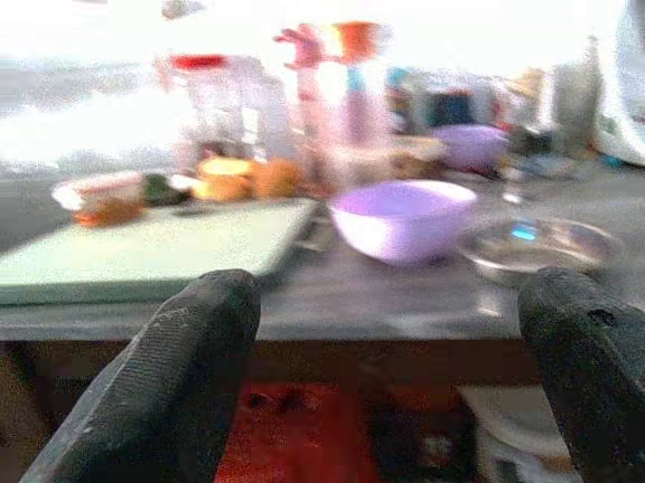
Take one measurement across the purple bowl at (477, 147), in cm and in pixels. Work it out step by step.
Actual size ≈ 9.6 cm
Edge pixels: (447, 147), (506, 147)
Size in pixels = 506 - 447 = 59 px
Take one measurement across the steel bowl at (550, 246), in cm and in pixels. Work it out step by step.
Actual size ≈ 11.9 cm
Edge pixels: (469, 260), (612, 236)
Size in pixels = √((612 - 469)² + (260 - 236)²) = 145 px
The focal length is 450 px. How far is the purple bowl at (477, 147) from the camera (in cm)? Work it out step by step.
Depth = focal length × actual size / size in pixels = 450 × 9.6 / 59 = 73.2 cm
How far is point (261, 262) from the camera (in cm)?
44.6
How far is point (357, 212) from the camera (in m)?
0.48
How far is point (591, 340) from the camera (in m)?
0.07
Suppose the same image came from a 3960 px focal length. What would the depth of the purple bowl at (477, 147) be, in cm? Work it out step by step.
Depth = focal length × actual size / size in pixels = 3960 × 9.6 / 59 = 644.3 cm
